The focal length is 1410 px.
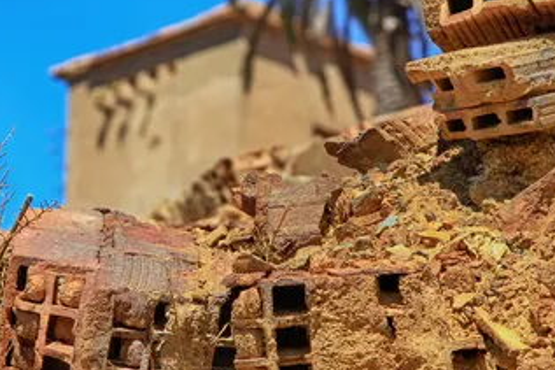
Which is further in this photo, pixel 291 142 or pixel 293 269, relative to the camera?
pixel 291 142

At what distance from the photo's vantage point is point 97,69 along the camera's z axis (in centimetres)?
2246

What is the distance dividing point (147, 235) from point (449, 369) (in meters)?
1.95

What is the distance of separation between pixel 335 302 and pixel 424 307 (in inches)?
16.4

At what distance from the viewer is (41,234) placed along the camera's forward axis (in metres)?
7.38

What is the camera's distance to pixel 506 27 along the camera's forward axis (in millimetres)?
7549

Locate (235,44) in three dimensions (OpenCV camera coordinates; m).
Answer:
(-0.60, -2.01, 20.30)

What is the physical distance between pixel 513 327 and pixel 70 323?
213 centimetres

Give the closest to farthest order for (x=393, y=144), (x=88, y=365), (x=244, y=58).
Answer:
(x=88, y=365)
(x=393, y=144)
(x=244, y=58)

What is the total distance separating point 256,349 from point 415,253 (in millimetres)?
961

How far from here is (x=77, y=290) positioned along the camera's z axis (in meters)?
6.86

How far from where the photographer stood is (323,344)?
648cm

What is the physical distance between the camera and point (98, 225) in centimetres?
772

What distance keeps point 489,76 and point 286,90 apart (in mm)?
13560

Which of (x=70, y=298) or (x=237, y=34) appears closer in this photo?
(x=70, y=298)

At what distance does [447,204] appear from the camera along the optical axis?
7508 mm

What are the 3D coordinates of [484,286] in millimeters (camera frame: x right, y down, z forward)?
(961, 473, 6632)

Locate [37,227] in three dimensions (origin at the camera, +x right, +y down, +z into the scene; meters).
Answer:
(-1.28, 0.22, 7.50)

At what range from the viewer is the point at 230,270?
7.24 metres

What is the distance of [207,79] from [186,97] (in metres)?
0.52

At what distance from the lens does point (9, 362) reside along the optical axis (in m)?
7.17

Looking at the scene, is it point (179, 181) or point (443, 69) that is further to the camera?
point (179, 181)

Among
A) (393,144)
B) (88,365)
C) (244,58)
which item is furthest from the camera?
(244,58)
